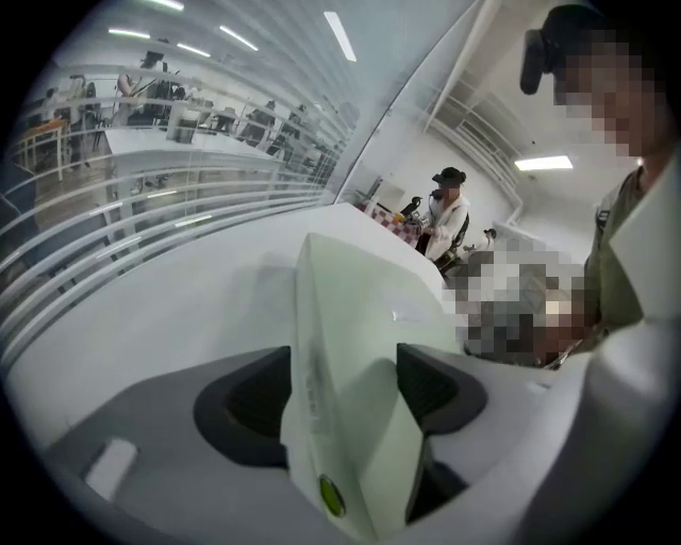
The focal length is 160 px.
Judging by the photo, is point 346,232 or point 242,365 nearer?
point 242,365

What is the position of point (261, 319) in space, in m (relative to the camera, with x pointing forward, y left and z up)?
(0.161, 0.091, -0.056)

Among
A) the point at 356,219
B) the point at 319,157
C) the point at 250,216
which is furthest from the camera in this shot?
the point at 356,219

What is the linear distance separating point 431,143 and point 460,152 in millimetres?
737

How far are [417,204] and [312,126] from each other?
2.993m

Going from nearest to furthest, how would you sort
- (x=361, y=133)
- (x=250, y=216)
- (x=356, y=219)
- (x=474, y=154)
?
(x=250, y=216), (x=361, y=133), (x=356, y=219), (x=474, y=154)

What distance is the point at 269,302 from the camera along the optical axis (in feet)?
0.597

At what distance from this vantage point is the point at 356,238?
474 mm

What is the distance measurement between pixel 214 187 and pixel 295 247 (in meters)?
0.165

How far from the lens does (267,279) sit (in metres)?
0.206

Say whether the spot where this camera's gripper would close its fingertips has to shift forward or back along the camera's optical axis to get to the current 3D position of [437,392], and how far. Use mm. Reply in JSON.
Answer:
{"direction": "back", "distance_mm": 60}

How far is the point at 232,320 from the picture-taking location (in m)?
0.142

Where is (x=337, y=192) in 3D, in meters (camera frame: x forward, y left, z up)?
(0.609, 0.023, 0.312)

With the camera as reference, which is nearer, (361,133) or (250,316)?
(250,316)

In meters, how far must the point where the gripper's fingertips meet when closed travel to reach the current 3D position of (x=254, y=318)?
0.115

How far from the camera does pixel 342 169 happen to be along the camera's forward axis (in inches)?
20.12

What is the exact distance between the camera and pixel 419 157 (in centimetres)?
303.6

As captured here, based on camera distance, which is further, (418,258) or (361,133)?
(418,258)

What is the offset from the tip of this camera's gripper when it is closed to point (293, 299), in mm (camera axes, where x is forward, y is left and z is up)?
(95, 75, 13)

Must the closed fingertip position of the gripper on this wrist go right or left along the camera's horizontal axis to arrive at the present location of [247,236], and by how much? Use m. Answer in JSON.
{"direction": "left", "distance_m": 0.168}

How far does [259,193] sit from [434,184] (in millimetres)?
4216

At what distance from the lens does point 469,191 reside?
121.53 inches

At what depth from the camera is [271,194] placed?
29.7 cm

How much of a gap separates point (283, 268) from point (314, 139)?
0.287 metres

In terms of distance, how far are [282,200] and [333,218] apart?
19.5cm

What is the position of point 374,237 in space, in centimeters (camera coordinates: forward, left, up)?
(57.6, -11.2, 11.6)

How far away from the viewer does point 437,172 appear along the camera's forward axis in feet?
10.174
